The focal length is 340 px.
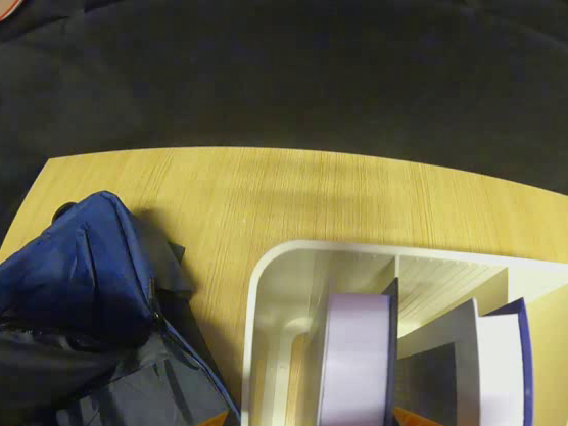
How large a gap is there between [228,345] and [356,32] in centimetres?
38.5

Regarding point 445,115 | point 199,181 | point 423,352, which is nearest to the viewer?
point 423,352

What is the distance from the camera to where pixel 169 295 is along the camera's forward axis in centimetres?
31.4

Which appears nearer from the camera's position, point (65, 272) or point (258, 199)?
point (65, 272)

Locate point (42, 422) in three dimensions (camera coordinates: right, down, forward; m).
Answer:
(-0.288, 0.245, 0.221)

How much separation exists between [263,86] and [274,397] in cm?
39.1

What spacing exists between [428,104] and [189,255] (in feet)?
1.139

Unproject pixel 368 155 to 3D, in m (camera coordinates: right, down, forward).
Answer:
(0.118, -0.096, 0.455)

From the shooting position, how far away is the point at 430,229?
392 mm

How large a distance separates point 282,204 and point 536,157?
14.63 inches

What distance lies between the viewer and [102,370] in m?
0.253

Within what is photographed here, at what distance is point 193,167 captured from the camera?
0.462m

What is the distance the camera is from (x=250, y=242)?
389 mm

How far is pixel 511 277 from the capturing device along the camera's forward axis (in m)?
0.186

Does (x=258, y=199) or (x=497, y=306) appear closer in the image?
(x=497, y=306)

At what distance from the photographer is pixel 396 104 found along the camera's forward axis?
34.6cm

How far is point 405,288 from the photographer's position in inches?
8.76

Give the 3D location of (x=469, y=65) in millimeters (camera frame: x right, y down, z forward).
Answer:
(179, -182, 264)

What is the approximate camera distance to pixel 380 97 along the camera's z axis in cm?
34.1

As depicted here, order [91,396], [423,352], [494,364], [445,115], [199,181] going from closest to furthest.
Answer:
[494,364] → [423,352] → [91,396] → [445,115] → [199,181]

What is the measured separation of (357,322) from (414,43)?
0.292m

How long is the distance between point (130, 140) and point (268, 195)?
0.809ft

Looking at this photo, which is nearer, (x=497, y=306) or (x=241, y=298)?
(x=497, y=306)
